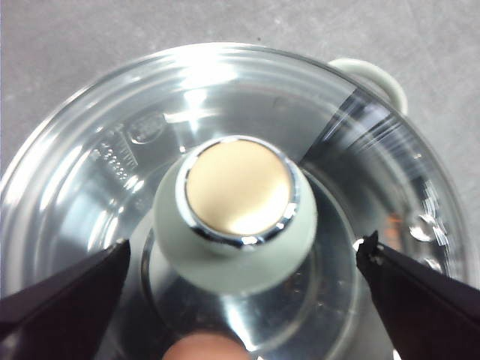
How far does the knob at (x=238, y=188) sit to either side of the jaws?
0.1 inches left

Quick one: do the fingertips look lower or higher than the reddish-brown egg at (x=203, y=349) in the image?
higher

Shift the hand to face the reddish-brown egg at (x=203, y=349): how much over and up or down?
1.0 inches left, 3.6 inches down

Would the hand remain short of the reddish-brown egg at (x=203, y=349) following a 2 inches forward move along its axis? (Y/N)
N

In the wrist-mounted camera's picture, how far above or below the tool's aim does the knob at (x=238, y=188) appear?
0.9 inches up

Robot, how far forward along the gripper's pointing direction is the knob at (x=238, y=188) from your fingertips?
0.3 inches

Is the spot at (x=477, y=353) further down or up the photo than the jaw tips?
down

